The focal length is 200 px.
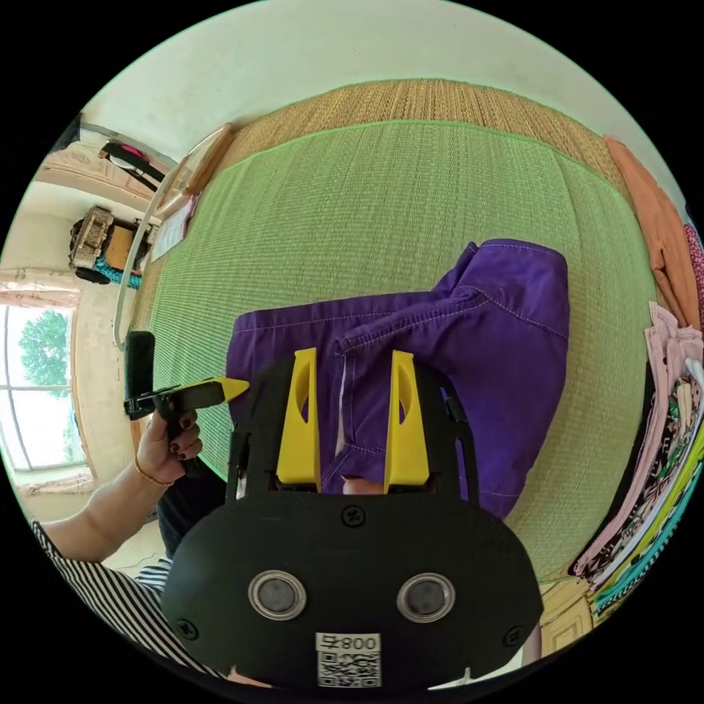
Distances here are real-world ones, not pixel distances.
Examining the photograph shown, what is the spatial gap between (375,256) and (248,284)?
21.0cm

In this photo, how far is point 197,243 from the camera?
382 mm

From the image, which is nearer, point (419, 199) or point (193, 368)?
point (419, 199)

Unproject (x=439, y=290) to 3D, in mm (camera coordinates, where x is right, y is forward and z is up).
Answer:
(89, 199, 72)

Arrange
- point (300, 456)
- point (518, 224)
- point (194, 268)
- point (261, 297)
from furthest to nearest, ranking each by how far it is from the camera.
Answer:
point (194, 268) → point (261, 297) → point (518, 224) → point (300, 456)

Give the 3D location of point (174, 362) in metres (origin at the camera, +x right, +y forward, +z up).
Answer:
(-0.435, 0.384, -0.009)

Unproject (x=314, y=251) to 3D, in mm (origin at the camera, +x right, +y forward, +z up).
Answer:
(-55, 257, 148)

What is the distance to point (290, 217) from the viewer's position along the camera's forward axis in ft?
0.903

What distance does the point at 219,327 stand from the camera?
321 mm

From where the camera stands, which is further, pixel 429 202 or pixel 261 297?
pixel 261 297

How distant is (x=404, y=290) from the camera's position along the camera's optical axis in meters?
0.218

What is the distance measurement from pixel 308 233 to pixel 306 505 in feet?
1.030

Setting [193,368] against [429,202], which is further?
[193,368]

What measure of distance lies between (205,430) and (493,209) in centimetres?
58.4

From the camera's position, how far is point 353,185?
0.790ft

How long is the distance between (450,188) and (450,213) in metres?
0.046

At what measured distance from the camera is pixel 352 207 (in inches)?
9.50

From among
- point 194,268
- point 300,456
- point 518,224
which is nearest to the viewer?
point 300,456

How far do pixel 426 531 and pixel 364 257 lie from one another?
0.258m

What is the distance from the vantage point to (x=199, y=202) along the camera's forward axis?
40.9 cm

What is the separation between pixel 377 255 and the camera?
229 mm

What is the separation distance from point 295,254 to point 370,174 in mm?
168

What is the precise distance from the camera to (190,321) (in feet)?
1.191
